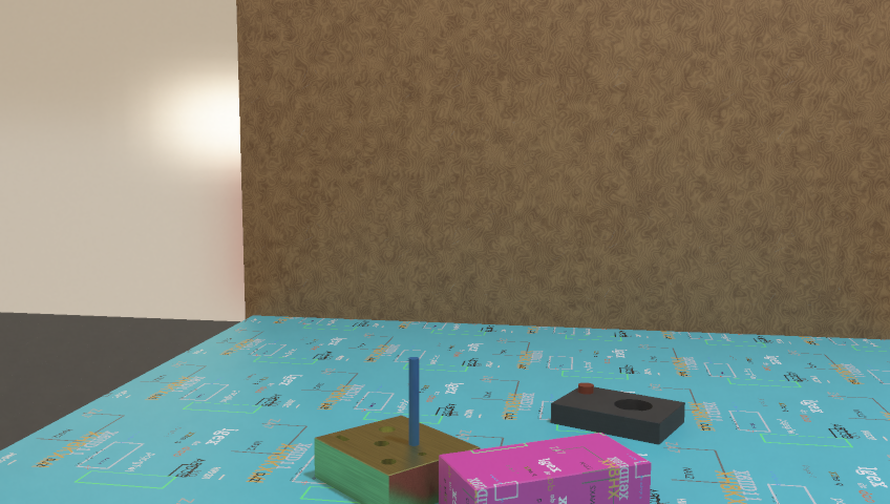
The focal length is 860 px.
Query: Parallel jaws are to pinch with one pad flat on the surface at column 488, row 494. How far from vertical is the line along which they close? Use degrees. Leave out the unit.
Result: 89
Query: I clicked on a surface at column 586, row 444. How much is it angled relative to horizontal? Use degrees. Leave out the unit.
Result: 0
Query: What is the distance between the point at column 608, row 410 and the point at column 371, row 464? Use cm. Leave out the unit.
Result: 25
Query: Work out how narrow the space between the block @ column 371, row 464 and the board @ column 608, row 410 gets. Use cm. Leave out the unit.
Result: 15
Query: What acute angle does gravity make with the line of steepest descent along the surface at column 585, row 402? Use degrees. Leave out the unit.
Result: 90
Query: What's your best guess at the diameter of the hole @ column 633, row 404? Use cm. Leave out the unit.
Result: 3
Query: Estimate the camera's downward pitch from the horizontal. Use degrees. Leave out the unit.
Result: 8
